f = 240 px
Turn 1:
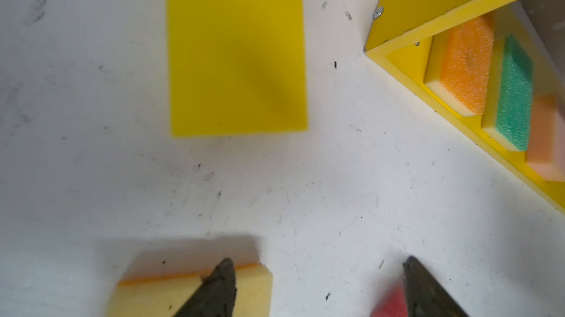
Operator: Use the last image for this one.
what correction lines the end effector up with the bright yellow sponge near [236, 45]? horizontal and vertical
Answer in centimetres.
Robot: left 4 / up 7
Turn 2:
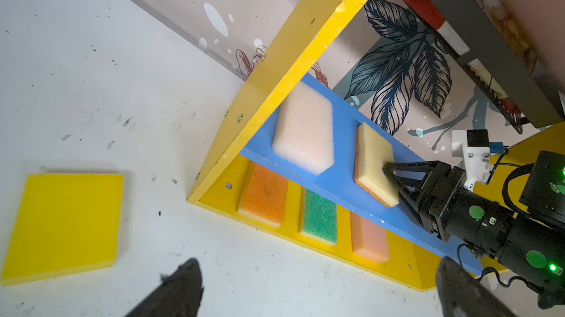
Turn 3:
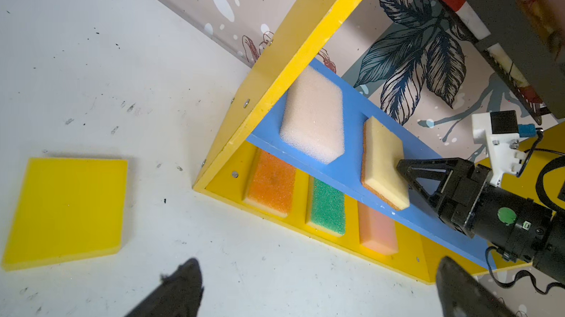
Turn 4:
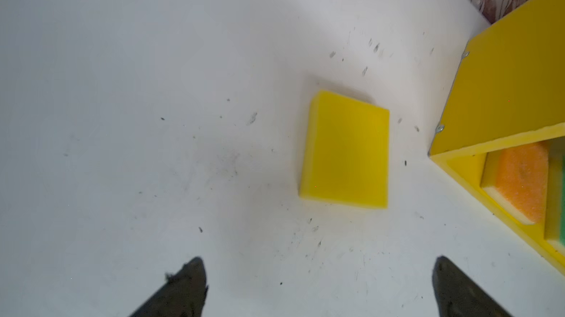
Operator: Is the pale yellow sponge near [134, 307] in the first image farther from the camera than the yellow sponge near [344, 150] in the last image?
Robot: Nope
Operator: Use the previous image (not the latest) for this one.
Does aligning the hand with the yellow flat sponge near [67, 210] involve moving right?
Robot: Nope
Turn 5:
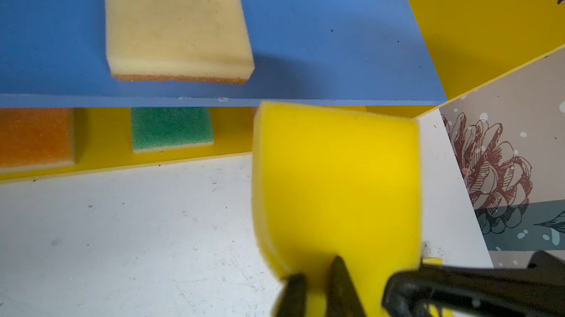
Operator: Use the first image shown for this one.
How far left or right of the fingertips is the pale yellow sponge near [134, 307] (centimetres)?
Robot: left 8
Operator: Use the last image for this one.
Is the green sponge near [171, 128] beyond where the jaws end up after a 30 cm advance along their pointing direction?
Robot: Nope
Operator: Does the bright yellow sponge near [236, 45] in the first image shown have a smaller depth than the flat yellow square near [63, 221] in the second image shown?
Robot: Yep
